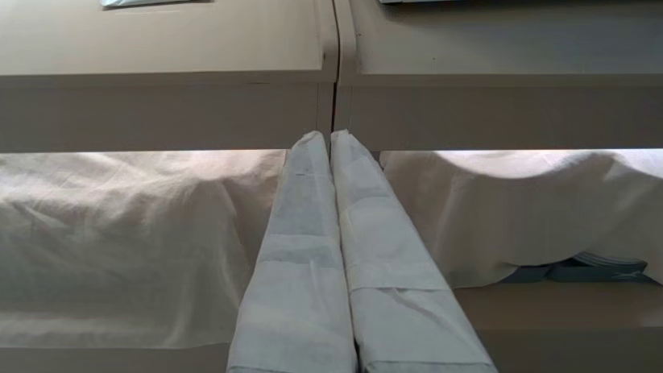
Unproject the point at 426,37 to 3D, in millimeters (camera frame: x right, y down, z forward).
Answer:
(92, -150, 533)

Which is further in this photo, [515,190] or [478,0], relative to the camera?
[515,190]

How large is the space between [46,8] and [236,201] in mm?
360

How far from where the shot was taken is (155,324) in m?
0.817

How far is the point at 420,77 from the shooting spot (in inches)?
19.39

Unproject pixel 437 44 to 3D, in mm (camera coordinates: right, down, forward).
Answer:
(102, -140, 524)

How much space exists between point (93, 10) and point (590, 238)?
76.7cm

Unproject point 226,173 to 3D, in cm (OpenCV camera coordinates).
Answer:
(-15.8, -2.0, 76.5)

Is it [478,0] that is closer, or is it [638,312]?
[478,0]

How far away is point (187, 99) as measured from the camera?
0.490 m

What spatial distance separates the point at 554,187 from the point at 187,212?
0.541 meters

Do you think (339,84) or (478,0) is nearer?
(339,84)

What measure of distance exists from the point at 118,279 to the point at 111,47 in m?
0.439

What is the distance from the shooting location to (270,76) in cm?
48.1

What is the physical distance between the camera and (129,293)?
813mm

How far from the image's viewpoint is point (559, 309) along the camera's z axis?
90.6 cm

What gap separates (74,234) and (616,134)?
0.726 m

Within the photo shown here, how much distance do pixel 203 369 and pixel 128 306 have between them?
189mm

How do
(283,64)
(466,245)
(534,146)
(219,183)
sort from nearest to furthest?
(283,64)
(534,146)
(219,183)
(466,245)

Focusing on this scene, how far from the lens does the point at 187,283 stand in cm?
80.5

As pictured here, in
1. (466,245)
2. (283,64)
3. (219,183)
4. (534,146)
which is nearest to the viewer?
(283,64)

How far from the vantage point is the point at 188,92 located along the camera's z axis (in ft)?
1.591

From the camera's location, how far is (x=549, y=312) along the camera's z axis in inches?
35.55
